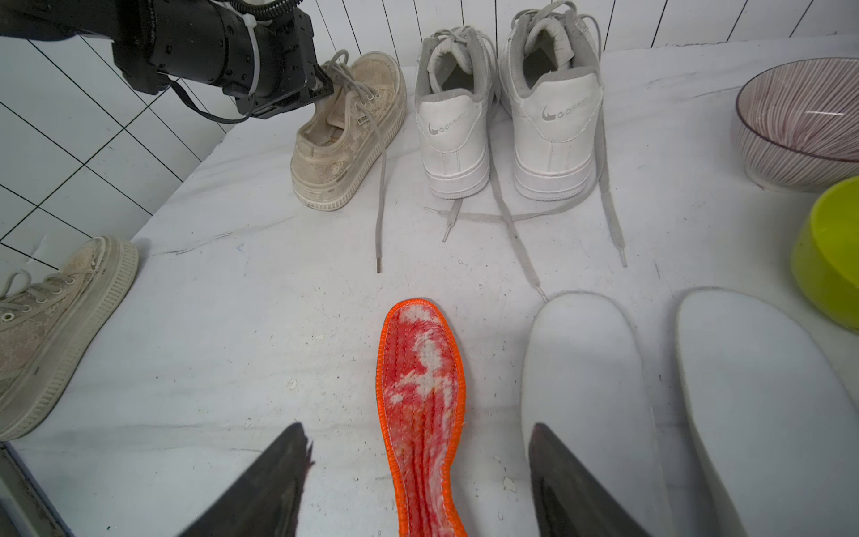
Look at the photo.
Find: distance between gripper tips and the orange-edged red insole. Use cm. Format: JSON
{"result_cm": 14.8}
